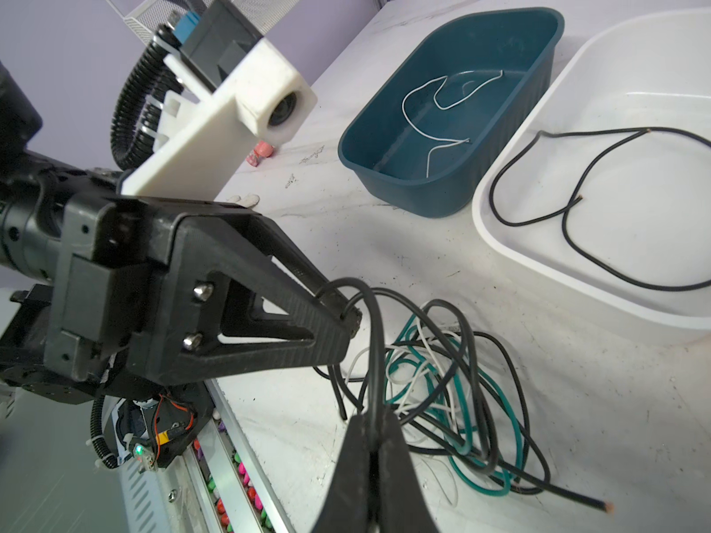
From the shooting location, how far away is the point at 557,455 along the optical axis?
183 millimetres

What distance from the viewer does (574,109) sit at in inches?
10.49

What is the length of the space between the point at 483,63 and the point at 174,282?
1.402ft

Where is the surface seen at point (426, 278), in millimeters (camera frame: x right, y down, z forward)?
(68, 10, 282)

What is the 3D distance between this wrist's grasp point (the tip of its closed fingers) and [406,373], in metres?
0.160

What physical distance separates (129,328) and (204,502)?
0.791ft

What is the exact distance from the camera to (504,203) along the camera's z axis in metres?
0.247

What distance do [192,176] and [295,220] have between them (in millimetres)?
287

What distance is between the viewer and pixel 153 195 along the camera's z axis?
128mm

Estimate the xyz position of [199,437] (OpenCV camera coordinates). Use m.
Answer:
(-0.157, 0.162, 0.317)

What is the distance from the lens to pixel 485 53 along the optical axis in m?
0.361

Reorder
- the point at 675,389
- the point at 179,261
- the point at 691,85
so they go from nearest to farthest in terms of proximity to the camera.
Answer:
the point at 179,261, the point at 675,389, the point at 691,85

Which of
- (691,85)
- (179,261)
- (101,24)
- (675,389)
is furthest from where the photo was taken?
(101,24)

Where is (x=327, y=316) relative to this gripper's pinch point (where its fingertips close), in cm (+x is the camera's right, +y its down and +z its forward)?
(-1.6, -2.8, 3.1)

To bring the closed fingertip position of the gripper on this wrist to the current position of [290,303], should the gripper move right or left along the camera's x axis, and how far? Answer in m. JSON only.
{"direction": "left", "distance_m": 0.030}

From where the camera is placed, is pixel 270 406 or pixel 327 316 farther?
pixel 270 406

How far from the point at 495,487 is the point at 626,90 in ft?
1.115

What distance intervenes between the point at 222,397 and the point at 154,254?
0.852 ft

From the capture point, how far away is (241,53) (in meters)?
0.116

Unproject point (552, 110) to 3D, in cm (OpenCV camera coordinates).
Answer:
(16.8, -12.5, 24.2)

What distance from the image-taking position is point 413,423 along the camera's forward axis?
224 mm

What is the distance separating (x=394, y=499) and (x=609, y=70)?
14.41 inches

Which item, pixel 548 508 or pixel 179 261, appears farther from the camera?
pixel 548 508

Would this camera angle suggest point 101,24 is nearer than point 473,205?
No

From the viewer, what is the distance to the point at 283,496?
0.248 m

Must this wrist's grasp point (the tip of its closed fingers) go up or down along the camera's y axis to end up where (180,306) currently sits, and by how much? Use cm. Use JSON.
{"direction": "up", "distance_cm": 3.4}

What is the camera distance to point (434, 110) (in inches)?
15.29
